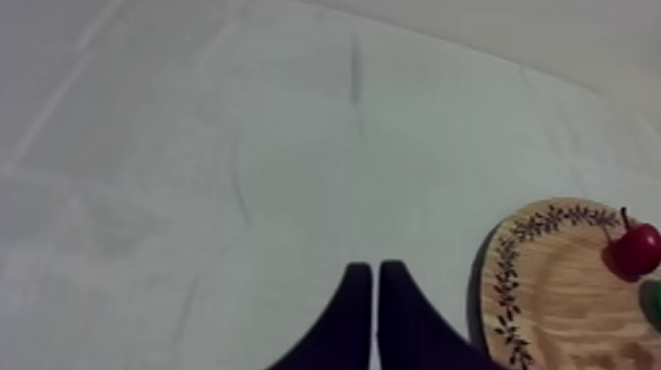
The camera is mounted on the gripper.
Do you have the red fruit in sight? Yes or no? Yes
Can the camera see the board right now? Yes or no? Yes
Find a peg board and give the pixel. Not in this picture
